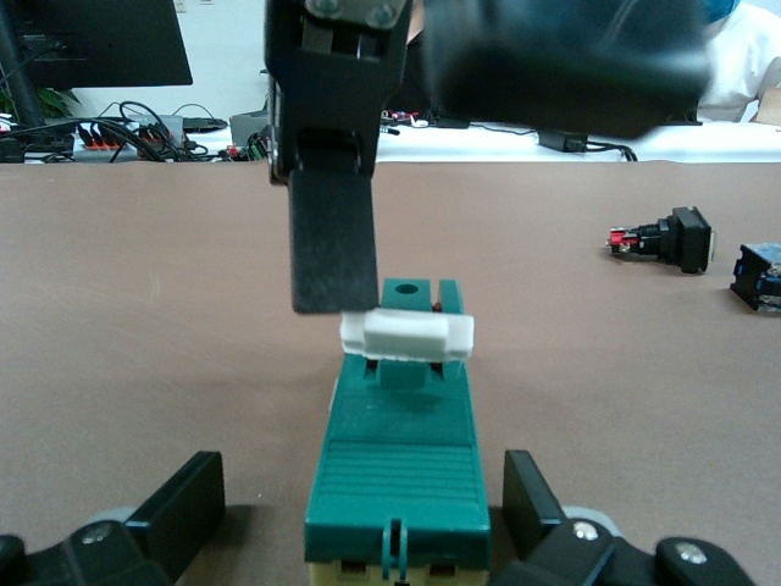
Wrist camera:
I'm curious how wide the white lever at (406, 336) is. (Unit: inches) 0.5 in
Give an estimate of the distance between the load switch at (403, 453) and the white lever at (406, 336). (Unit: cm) 3.2 cm
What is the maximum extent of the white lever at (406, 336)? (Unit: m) 0.037 m
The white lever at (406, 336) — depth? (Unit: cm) 12.7 cm
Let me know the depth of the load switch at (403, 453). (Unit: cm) 12.8 cm
